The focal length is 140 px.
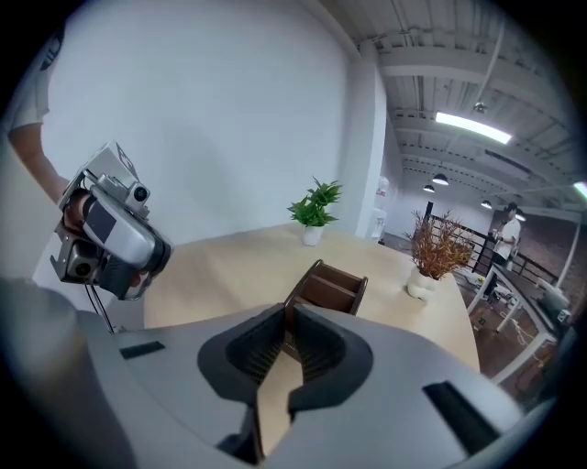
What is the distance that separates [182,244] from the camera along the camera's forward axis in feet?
1.614

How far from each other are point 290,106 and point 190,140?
555 mm

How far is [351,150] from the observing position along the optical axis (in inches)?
40.18

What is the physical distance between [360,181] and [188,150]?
1.167m

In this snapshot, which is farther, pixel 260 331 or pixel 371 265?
pixel 371 265

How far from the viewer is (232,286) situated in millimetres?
328

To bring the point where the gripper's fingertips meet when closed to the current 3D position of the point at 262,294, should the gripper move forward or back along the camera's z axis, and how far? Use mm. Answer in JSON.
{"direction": "forward", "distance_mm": 211}

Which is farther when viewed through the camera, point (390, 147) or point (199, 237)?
point (390, 147)

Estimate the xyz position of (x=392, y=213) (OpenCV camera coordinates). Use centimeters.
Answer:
(275.0, -58.1, 337.9)

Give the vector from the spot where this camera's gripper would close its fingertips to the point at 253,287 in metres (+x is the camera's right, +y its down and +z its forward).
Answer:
(-0.095, 0.082, 0.230)

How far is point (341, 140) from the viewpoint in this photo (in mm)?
962

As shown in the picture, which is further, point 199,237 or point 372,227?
point 372,227

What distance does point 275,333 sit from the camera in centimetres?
8.6

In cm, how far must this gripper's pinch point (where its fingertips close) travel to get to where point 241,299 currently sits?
24.0

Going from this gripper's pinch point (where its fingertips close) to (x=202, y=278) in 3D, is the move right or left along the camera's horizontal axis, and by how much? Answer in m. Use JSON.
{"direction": "left", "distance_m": 0.246}

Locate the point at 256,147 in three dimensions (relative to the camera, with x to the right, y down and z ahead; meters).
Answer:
(-0.177, -0.419, 0.586)

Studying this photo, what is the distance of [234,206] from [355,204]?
3.123ft

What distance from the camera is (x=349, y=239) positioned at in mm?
723

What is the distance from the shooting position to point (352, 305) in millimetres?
184

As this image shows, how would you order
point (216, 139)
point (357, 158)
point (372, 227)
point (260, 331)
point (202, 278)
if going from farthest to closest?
point (372, 227) → point (357, 158) → point (216, 139) → point (202, 278) → point (260, 331)

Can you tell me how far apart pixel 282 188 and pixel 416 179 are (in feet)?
14.018

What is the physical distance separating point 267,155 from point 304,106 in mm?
420

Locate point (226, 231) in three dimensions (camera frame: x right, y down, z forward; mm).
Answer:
(-324, -16, 630)

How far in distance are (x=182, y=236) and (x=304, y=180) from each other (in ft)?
2.422

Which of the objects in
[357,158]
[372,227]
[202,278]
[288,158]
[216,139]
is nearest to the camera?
[202,278]

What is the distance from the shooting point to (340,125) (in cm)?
89.3

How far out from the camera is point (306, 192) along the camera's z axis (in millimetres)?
907
